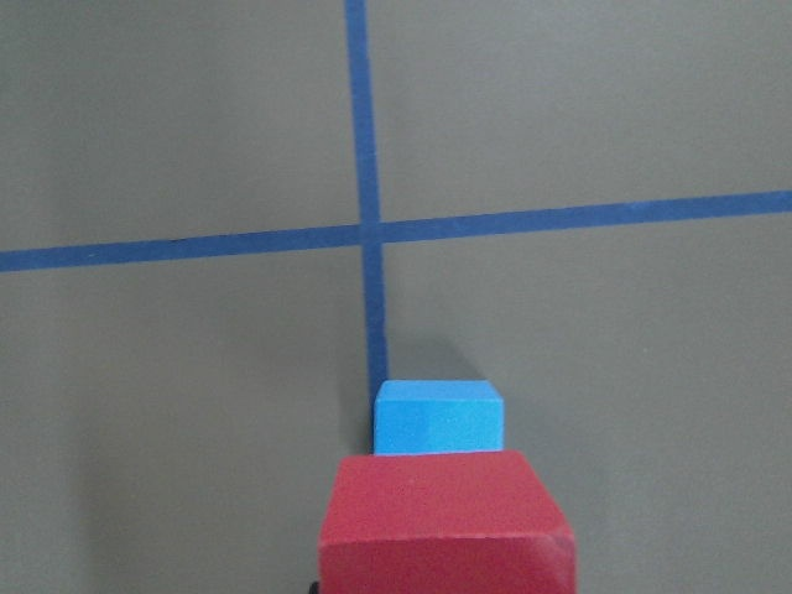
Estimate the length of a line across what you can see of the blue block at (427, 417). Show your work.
Real size: about 5.0 cm
Edge pixels: (375, 417), (503, 417)
Size in pixels = 503 - 375 = 128 px
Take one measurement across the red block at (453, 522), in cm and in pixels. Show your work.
Real size: about 5.2 cm
Edge pixels: (324, 522), (567, 522)
Size in pixels = 567 - 324 = 243 px
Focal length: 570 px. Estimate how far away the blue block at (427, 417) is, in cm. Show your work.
Depth = focal length * real size / size in pixels = 570 * 5.0 / 128 = 22.3 cm
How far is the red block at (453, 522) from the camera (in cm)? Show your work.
Depth = focal length * real size / size in pixels = 570 * 5.2 / 243 = 12.2 cm
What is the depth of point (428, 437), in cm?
22.5
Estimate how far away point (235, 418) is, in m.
0.280
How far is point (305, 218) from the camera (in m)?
0.277
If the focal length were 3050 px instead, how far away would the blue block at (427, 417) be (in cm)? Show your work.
Depth = focal length * real size / size in pixels = 3050 * 5.0 / 128 = 119.1 cm
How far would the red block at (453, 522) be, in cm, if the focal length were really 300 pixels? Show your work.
Depth = focal length * real size / size in pixels = 300 * 5.2 / 243 = 6.4 cm
